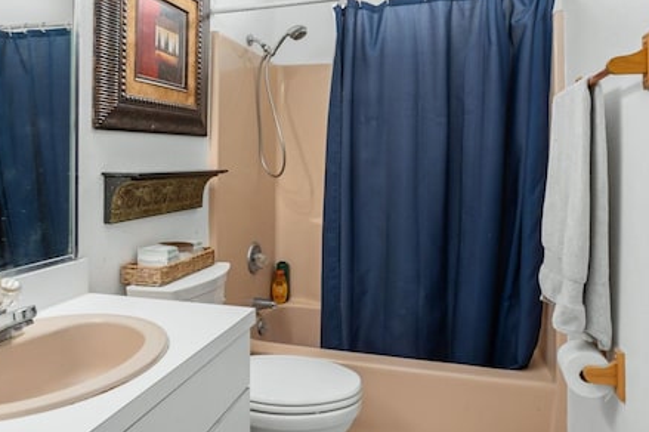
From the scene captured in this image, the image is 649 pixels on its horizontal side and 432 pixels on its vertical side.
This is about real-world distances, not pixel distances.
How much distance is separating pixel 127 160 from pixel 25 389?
2.40 ft

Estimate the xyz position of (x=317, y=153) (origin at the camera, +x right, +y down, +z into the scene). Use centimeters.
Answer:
(-4, -36, 266)

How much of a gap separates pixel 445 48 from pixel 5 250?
165cm

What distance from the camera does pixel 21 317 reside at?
98cm

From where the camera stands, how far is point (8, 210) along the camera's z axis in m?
1.12

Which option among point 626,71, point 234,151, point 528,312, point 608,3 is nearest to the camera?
point 626,71

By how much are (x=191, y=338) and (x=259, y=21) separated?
6.49ft

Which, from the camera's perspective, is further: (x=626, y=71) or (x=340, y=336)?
(x=340, y=336)

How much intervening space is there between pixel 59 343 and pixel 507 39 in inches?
70.8

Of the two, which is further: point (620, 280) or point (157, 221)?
point (157, 221)

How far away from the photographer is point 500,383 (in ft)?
5.65

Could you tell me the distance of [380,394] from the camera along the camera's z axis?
1.84m

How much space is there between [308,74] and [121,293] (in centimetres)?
162

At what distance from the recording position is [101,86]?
1.35m

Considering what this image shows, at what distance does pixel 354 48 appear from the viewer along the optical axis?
2.00 metres

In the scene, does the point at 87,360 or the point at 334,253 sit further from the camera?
the point at 334,253

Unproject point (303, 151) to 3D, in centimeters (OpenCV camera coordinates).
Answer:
(-12, -37, 267)

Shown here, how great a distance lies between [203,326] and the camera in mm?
1041

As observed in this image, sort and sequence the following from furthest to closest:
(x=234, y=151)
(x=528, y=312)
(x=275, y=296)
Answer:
(x=275, y=296) → (x=234, y=151) → (x=528, y=312)

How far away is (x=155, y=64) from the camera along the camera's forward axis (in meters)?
1.58

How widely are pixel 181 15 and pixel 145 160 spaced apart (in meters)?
0.57

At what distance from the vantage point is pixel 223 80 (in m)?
2.05

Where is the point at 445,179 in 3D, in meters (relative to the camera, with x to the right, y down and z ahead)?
(0.50, -0.15, 1.95)
